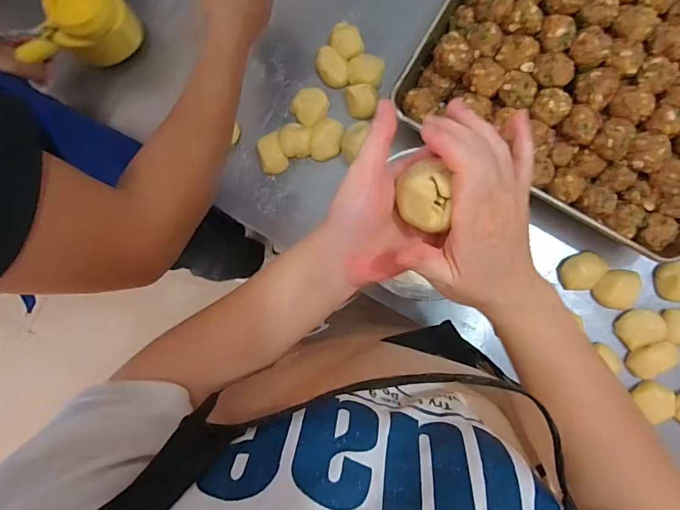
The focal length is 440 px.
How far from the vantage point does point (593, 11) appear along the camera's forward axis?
0.529 meters

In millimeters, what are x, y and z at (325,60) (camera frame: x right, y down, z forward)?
(-20, -272, 610)

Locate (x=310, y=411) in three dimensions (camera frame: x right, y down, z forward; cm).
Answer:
(-1.7, 9.1, 25.4)

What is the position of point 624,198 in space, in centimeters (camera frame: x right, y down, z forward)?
(34.7, -6.9, 53.4)

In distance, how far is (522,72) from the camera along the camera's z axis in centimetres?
52.6

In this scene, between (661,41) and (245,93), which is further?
(245,93)

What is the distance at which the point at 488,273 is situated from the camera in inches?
12.33

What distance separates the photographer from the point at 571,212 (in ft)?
1.726

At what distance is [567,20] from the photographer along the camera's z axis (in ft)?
1.722

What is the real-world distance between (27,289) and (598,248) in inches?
25.17

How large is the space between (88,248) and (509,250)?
0.984 ft

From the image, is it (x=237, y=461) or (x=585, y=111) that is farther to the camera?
(x=585, y=111)

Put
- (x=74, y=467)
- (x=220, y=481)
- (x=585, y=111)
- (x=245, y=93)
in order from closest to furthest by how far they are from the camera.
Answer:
(x=220, y=481) < (x=74, y=467) < (x=585, y=111) < (x=245, y=93)

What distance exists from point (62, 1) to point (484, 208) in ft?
1.956

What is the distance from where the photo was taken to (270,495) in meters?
0.210

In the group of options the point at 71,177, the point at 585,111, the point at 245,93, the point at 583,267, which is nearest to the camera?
the point at 71,177

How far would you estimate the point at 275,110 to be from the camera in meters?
0.643

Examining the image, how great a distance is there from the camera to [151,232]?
1.158 feet

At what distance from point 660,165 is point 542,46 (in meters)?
0.197

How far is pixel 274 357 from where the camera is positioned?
13.45 inches

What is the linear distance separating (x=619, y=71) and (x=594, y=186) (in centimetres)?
14.0

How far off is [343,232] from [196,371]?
0.154 m
